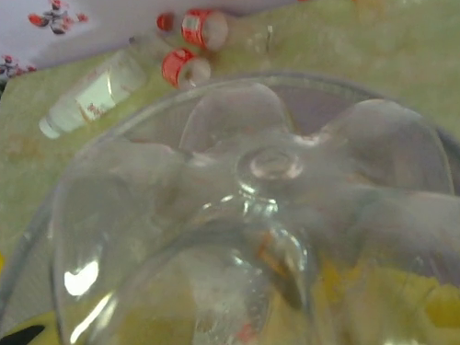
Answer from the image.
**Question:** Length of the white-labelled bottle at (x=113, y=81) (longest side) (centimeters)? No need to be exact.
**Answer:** 21 cm

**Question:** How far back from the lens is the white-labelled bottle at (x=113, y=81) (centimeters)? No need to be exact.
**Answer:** 59 cm

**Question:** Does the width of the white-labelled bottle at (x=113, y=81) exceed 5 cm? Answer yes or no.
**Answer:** Yes

